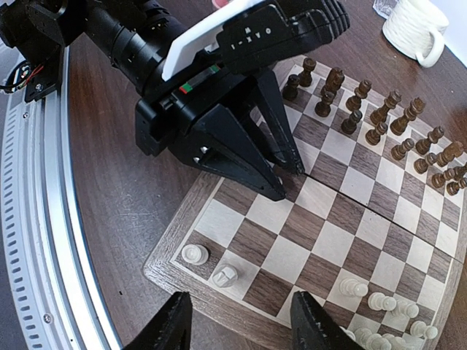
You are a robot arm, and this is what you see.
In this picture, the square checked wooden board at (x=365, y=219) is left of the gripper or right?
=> From what I can see, right.
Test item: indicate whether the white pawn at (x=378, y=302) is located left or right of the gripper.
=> Right, no doubt.
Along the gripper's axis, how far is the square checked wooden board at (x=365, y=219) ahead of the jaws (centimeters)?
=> The square checked wooden board at (x=365, y=219): 10.1 centimeters.
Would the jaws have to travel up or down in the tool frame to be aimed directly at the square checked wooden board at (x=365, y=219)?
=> You'd move down.
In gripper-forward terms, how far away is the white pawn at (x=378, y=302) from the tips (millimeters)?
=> 43 millimeters.
